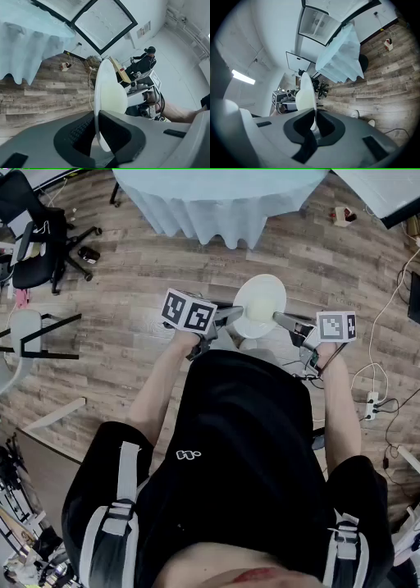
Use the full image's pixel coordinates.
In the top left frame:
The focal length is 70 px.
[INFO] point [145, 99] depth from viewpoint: 9 in.
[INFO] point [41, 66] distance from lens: 33 in.
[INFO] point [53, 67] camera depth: 40 in.
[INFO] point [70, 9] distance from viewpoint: 19 in.
